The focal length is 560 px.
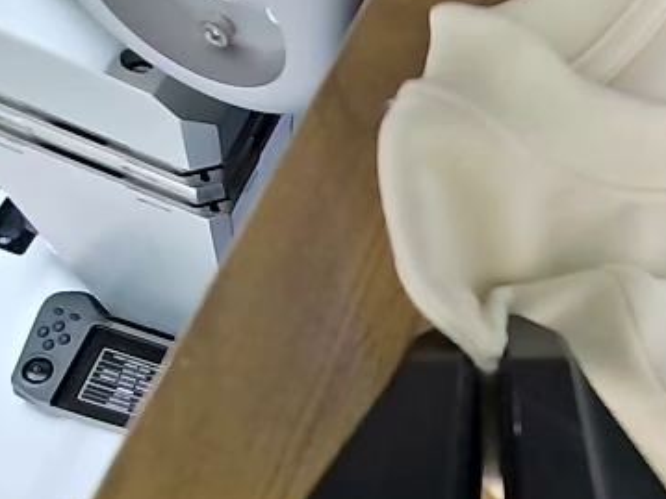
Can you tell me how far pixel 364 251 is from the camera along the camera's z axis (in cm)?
11.7

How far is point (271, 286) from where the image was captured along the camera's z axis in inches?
4.55

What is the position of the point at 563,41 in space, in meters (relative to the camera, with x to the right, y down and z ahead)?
(0.058, -0.053, 0.139)

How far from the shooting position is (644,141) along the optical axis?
130 mm

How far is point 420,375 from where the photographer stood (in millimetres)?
75

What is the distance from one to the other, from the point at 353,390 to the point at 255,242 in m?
0.04

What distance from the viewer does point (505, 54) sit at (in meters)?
0.12

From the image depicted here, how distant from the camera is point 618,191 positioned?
123 mm

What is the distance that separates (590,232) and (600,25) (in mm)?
64

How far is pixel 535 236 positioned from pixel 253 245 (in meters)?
0.06

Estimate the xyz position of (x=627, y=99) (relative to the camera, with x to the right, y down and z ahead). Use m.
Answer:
(0.073, -0.038, 0.132)

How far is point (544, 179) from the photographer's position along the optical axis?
0.381 feet

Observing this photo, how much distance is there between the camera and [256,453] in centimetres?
10.7

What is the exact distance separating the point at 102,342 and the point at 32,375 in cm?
7.4

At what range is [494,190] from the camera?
0.11 metres

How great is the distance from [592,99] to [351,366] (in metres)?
0.09

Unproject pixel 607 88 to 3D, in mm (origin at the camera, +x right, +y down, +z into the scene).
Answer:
(67, -40, 132)

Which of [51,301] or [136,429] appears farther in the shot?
[51,301]

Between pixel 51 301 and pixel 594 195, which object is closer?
pixel 594 195

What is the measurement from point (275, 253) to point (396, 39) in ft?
0.20
